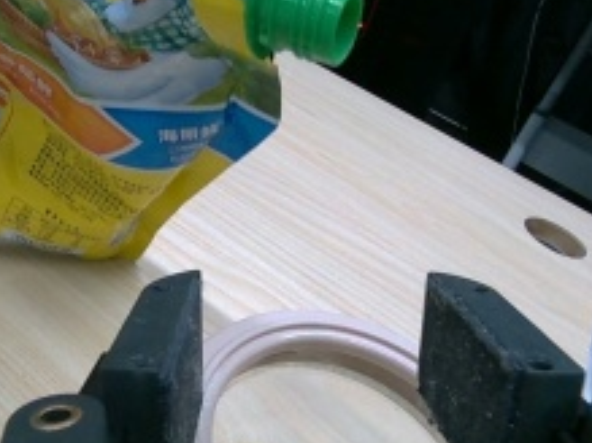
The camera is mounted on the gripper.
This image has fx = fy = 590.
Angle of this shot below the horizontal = 31°
